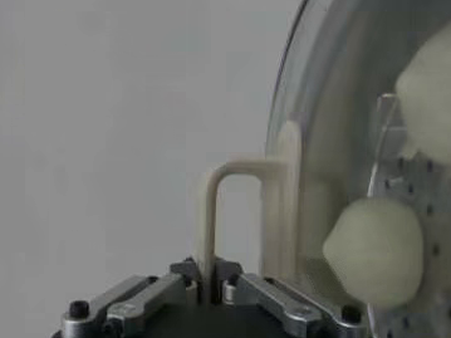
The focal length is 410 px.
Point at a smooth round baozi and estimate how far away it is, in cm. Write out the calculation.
Pixel: (374, 243)
Edges: (355, 296), (401, 204)
Size in the image = √((401 - 355)² + (296 - 204)²) = 103 px
Actual size ≈ 6.9 cm
Distance from the camera = focal length · actual size / size in the image = 410 · 6.9 / 103 = 27.5 cm
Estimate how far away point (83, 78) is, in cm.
50.3
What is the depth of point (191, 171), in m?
0.513
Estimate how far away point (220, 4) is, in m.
0.510
